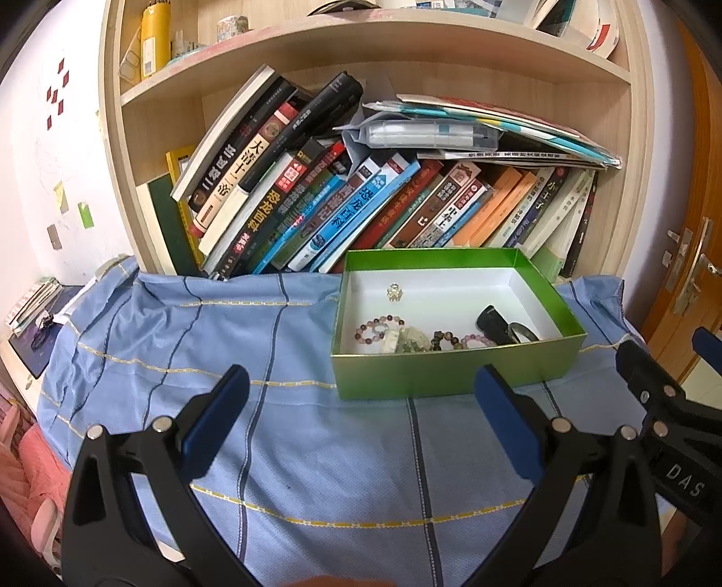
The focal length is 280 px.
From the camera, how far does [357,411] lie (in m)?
0.266

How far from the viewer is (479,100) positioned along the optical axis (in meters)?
0.414

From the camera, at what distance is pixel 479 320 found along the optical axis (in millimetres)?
337

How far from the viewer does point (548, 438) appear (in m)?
0.056

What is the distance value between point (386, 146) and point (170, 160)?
1.185 ft

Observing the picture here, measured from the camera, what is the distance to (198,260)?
0.459 meters

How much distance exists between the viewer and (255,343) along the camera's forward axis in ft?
1.157

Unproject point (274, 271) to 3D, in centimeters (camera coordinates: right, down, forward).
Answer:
(-14.7, -2.8, 45.7)

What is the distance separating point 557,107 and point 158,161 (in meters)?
0.771

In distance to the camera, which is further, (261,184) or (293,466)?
(261,184)

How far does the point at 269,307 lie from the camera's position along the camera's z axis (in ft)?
1.351

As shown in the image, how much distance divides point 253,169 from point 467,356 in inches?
13.72

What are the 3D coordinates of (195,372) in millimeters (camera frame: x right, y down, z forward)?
(-220, 113, 308)

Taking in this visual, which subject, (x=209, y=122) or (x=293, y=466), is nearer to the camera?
(x=293, y=466)

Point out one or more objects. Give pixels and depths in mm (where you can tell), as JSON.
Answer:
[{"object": "blue striped cloth-covered bench", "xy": [316, 452], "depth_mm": 227}, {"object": "wooden bookshelf", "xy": [136, 158]}]

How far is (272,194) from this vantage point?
31.8 centimetres

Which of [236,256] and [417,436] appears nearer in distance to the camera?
[417,436]

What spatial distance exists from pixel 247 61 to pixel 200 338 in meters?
0.423
